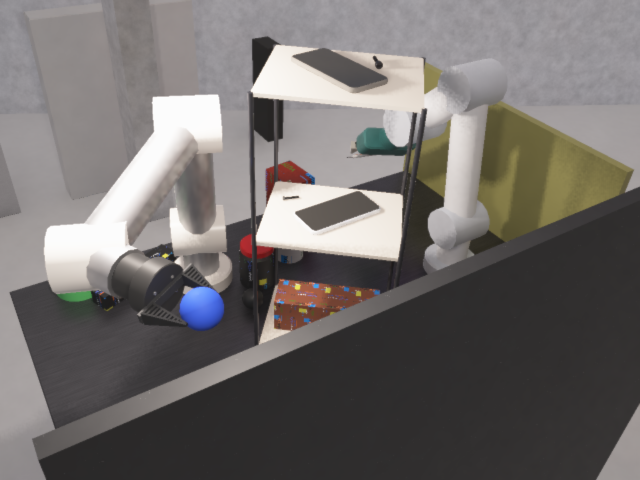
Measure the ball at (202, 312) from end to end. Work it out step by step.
Physical span: about 5.4 cm
Edge pixels: (202, 287), (202, 330)
Span in the image = 330 - 287 = 43 px
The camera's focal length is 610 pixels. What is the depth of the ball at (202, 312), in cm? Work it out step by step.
Depth = focal length * physical span / span in the image = 610 * 5.4 / 43 = 76.6 cm
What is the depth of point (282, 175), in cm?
135.7
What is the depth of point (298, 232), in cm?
100.2
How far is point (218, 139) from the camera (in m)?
0.977
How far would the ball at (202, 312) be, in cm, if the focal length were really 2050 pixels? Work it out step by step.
Depth = focal length * physical span / span in the image = 2050 * 5.4 / 43 = 257.4 cm
